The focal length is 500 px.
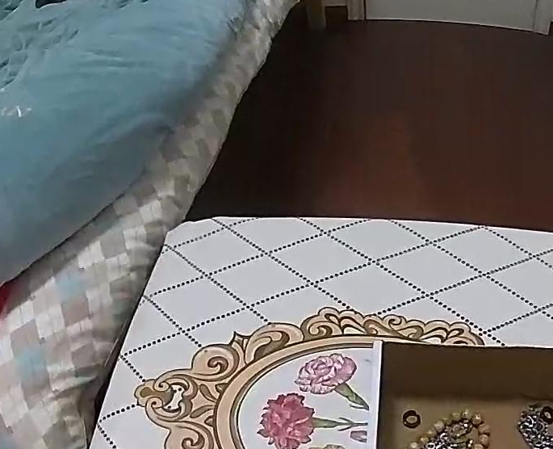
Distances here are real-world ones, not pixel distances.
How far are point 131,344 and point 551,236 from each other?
0.437 m

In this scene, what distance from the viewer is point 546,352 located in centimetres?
29.7

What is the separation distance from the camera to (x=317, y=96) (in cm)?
164.1

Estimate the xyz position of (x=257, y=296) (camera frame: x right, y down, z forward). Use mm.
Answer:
(-17, 67, 458)

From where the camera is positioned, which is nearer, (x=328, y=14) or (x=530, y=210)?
(x=530, y=210)

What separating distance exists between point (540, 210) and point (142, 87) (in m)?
0.992

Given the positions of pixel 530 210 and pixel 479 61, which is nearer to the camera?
pixel 530 210

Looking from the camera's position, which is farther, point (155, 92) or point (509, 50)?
point (509, 50)

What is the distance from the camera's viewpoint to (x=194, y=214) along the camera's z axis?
4.156 ft

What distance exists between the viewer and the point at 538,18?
1.974m

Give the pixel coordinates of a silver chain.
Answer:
(546, 436)

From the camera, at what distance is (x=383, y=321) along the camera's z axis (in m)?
0.417

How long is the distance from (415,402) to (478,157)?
1.104 m

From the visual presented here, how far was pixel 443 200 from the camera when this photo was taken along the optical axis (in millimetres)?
1186

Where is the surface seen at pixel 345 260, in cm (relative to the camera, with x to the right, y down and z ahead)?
(6.7, 3.4, 47.6)

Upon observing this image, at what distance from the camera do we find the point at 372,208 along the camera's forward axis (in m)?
1.190

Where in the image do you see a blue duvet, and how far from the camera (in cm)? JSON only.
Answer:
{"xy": [3, 135], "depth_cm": 46.2}

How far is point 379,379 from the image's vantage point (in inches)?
11.79

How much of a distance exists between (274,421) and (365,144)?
112.7 centimetres
